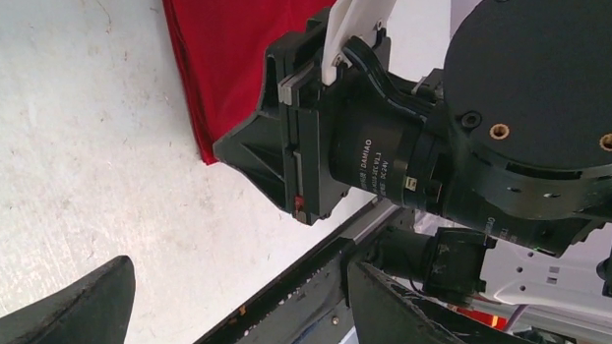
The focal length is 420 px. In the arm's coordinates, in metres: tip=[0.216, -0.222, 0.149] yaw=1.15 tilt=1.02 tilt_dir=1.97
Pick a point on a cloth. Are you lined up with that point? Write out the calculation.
Cloth: pixel (229, 17)
Where the gripper would land if it went straight down: (59, 216)
Gap right in the image ≈ 0.136 m
Gap up in the image ≈ 0.130 m
Image right, in the arm's axes = (cos(yaw), sin(yaw)) = (cos(1.15), sin(1.15)) = (0.408, 0.913)
Image up, in the arm's axes = (-sin(yaw), cos(yaw)) = (-0.913, 0.408)
Move = gap right × image right + gap up × image up = 0.136 × (0.408, 0.913) + 0.130 × (-0.913, 0.408) = (-0.063, 0.177) m
New position = tip + move = (0.216, -0.222) + (-0.063, 0.177) = (0.153, -0.045) m
Distance to move = √((-0.063)² + 0.177²) = 0.188 m
Lined up (within 0.02 m)? 0.188 ≥ 0.02, so no
